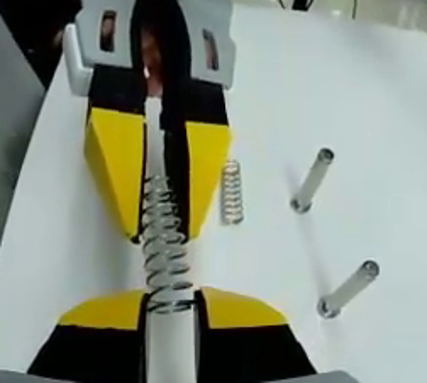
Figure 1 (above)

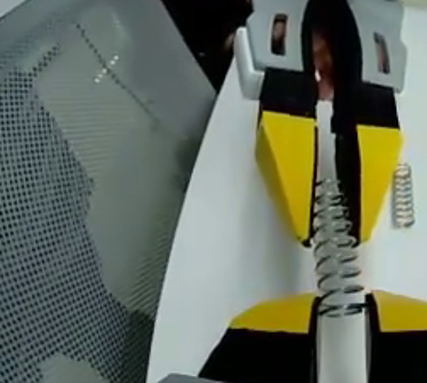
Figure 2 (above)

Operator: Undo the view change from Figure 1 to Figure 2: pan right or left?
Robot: right
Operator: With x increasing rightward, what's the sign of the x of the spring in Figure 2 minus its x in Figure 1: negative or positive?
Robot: positive
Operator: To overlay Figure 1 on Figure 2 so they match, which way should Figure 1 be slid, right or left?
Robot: right
